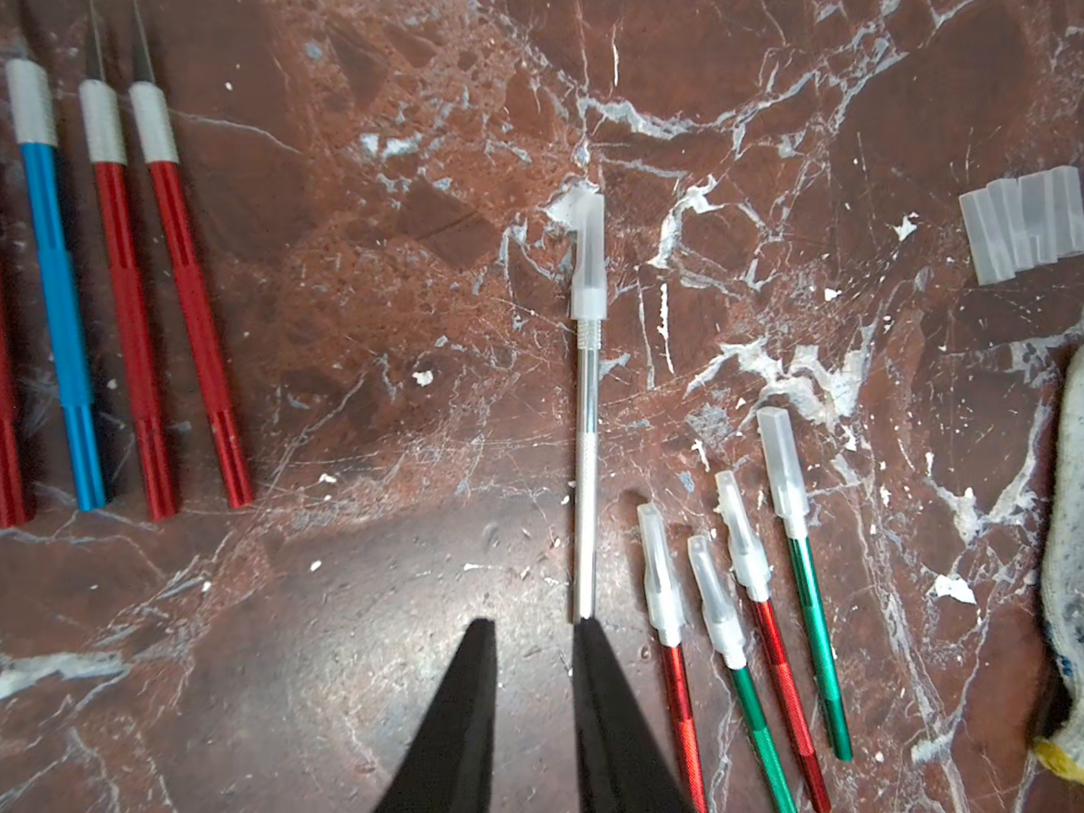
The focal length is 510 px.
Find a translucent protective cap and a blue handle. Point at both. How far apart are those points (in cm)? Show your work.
Translucent protective cap: pixel (661, 586), depth ~ 18.3 cm
Blue handle: pixel (57, 275), depth ~ 13.8 cm
Gap across the image ~ 20.0 cm
Depth gap = 18.3 - 13.8 = 4.5 cm
Total distance = sqrt(gap across the image**2 + depth gap**2) = sqrt(20.0**2 + 4.5**2) = 20.5 cm
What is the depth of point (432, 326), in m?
0.171
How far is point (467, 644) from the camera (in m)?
0.086
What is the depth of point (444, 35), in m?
0.171
